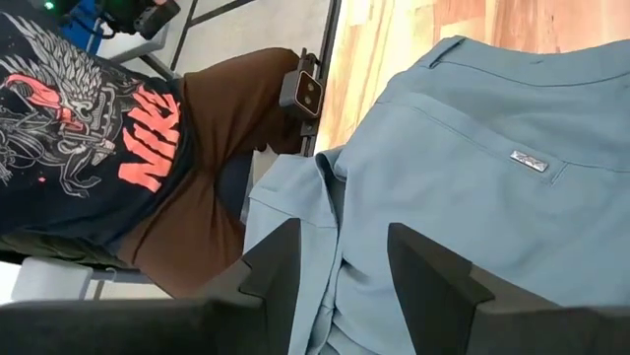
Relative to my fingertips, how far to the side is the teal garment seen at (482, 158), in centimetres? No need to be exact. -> 9 to the right
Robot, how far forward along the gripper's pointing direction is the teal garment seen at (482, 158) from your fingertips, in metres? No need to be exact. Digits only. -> 0.09
